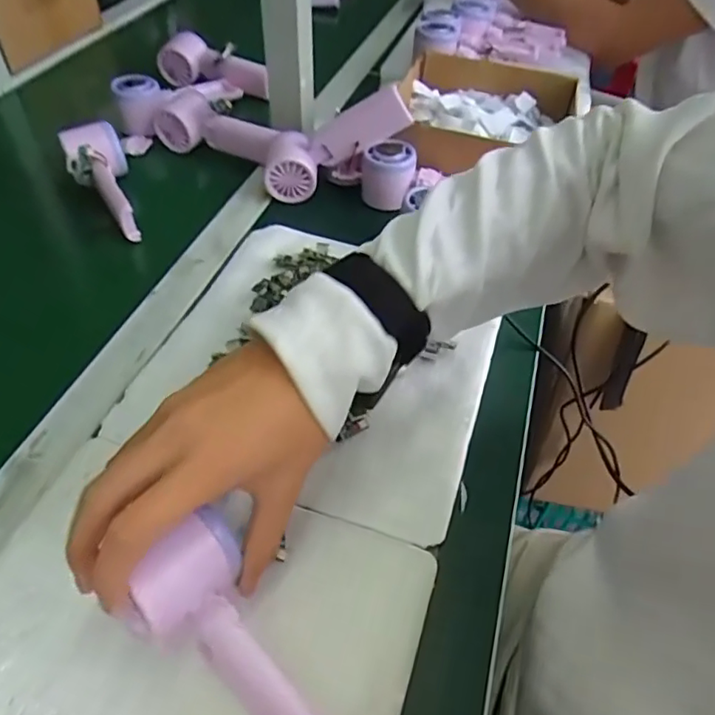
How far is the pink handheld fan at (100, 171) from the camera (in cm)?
57.9
